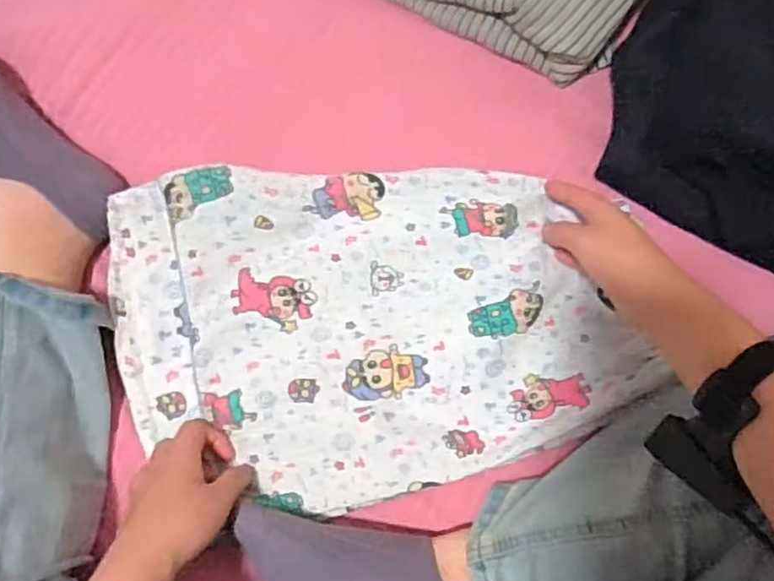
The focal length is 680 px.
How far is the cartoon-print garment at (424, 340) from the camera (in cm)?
53.3
